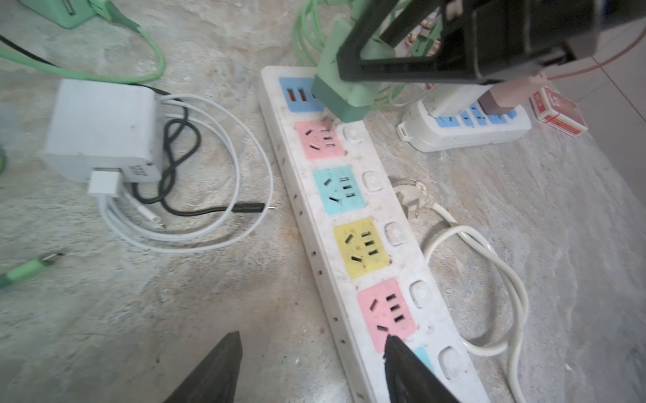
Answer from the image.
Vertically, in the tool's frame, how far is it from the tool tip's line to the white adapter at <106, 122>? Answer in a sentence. From the hand camera's perspective, the white adapter at <106, 122> is offset from the gripper centerline by 7.4 cm up.
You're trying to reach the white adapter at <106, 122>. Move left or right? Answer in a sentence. To line up with the white adapter at <106, 122>, the gripper must shift left.
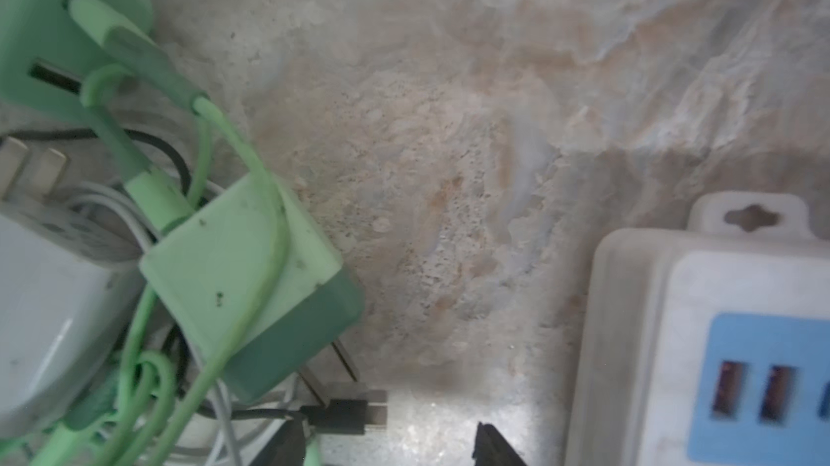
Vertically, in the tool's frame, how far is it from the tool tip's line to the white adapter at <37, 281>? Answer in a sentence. From the hand camera's perspective, the white adapter at <37, 281> is offset from the gripper centerline by 3.9 cm up.
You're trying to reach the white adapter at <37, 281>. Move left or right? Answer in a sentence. To line up with the white adapter at <37, 281>, the gripper must shift left.
